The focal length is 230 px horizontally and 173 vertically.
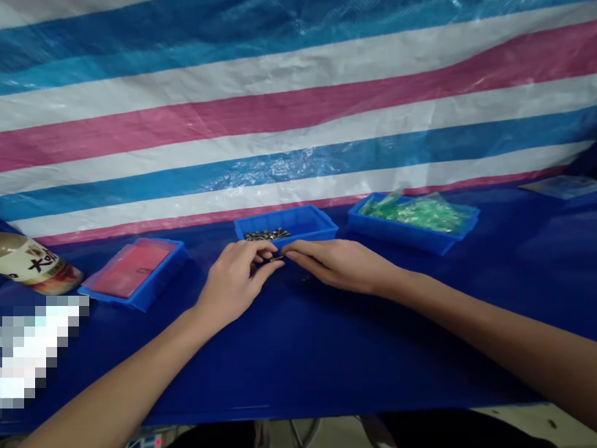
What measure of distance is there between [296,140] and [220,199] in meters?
0.209

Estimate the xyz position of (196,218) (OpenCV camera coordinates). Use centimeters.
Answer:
(-22.6, -1.7, 47.5)

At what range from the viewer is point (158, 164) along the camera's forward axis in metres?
0.415

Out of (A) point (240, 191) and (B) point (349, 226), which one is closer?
(B) point (349, 226)

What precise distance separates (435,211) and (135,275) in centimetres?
44.5

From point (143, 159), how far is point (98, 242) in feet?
0.932

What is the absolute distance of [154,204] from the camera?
0.449 meters

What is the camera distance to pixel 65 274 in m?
0.292

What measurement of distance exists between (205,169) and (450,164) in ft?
1.543

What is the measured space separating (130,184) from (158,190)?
0.055 metres

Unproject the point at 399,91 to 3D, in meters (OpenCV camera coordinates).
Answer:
(0.144, -0.266, 0.429)

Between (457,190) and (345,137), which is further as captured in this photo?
(457,190)

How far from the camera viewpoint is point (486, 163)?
0.539 meters

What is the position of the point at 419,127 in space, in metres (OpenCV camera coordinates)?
(0.197, -0.218, 0.484)

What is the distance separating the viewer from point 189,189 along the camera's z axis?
0.464m

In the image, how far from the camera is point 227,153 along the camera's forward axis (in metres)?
0.447

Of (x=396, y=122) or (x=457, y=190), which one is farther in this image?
(x=457, y=190)

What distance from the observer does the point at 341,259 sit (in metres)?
0.265

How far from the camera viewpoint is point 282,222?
1.399 ft

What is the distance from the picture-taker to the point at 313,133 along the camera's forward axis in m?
0.466

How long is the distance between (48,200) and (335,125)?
59.4 centimetres
